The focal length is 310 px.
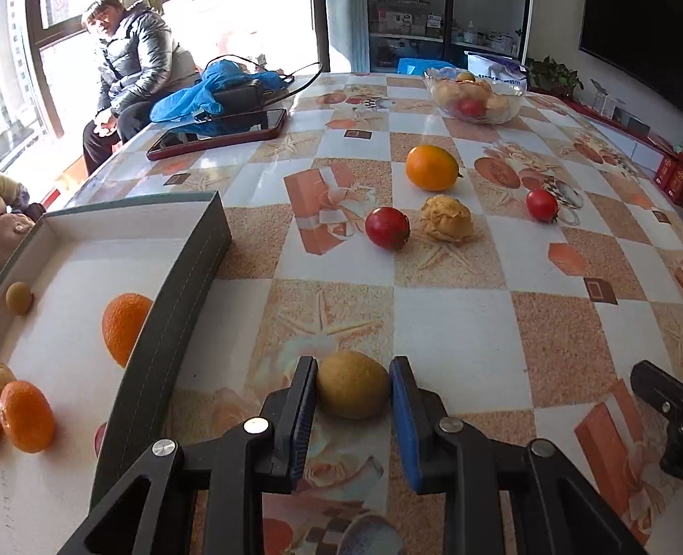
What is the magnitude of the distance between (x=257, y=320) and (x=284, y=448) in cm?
8.4

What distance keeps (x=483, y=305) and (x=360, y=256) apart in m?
0.07

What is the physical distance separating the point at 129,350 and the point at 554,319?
20.5cm

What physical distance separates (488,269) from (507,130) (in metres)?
0.25

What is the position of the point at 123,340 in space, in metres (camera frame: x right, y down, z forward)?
(-0.092, 0.025, 0.105)

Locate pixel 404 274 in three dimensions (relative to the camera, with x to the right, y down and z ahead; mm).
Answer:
(33, -2, 160)

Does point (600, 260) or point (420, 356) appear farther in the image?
point (600, 260)

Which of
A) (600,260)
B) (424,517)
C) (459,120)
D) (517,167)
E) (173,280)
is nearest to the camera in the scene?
(424,517)

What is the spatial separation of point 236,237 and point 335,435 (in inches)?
5.28

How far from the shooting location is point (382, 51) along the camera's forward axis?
55.62 inches

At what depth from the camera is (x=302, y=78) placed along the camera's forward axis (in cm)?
46.3

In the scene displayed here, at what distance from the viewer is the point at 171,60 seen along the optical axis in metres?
0.90

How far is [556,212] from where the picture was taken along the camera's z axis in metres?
0.18

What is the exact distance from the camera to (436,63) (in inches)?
46.14

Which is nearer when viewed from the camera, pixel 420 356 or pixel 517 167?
pixel 420 356

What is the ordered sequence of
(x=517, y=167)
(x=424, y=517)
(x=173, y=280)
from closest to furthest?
1. (x=424, y=517)
2. (x=173, y=280)
3. (x=517, y=167)

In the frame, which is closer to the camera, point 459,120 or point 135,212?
point 135,212

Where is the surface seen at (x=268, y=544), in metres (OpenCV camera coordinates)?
(-0.028, 0.096, 0.079)

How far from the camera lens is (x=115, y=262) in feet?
0.58

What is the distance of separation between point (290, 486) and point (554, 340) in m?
0.14

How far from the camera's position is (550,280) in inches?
6.06

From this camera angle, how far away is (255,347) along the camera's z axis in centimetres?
13.6

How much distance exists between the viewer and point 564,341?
12.8 cm
